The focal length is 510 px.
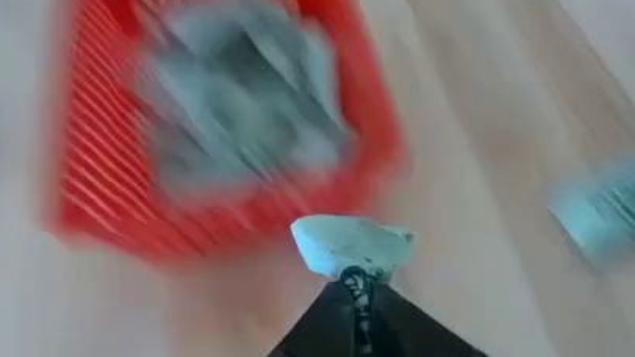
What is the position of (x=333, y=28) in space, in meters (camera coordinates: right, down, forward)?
(0.006, -0.059, 0.206)

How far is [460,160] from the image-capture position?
21.6 cm

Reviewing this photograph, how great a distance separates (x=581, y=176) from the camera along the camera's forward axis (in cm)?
20.8

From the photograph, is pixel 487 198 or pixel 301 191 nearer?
pixel 301 191

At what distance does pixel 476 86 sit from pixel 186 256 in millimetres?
150

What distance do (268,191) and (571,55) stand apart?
0.563 feet

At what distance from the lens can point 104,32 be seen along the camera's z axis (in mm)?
232

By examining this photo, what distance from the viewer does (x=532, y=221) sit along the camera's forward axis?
0.20 meters

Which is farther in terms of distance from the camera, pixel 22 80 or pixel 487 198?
pixel 22 80

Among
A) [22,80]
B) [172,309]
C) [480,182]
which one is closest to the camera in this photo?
[172,309]

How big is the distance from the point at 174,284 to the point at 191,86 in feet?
0.26

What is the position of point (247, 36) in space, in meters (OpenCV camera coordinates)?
(-0.031, -0.062, 0.231)

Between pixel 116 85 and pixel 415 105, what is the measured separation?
5.27 inches

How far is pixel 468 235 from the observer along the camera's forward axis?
0.645 feet

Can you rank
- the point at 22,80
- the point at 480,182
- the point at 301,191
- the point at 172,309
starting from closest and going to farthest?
the point at 301,191 < the point at 172,309 < the point at 480,182 < the point at 22,80

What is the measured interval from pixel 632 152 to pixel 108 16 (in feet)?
0.79

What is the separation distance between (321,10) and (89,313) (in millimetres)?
154

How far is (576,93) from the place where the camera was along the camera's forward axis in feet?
0.76

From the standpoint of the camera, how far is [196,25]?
23.3cm

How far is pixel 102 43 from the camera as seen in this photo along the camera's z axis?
0.743 ft

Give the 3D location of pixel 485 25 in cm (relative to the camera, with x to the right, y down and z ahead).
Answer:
(8.4, -7.5, 25.9)

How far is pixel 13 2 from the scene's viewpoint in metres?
0.29
